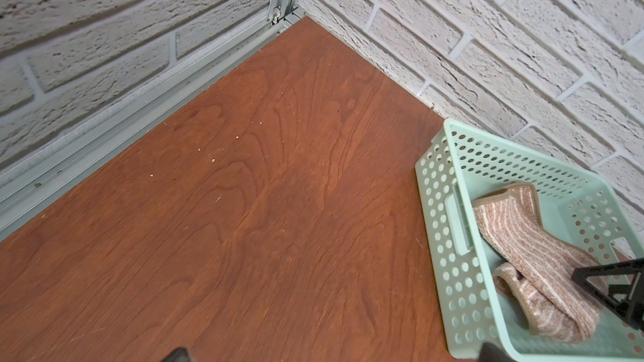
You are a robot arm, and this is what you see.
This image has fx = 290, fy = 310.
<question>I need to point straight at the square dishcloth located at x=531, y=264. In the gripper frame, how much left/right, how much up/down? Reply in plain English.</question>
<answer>The sideways and vertical offset from the gripper's axis to the square dishcloth located at x=531, y=264 is 9.5 in to the right and 6.2 in down.</answer>
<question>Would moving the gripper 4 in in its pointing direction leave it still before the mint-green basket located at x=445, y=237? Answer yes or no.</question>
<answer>Yes</answer>
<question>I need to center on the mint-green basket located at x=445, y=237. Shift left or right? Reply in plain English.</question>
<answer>To line up with the mint-green basket located at x=445, y=237, the gripper must shift right.</answer>
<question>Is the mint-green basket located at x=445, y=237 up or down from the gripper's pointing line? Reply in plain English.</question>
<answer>To aim directly at the mint-green basket located at x=445, y=237, the end effector must shift, in its own frame, down.</answer>
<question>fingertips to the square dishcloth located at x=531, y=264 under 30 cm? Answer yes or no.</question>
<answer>No</answer>
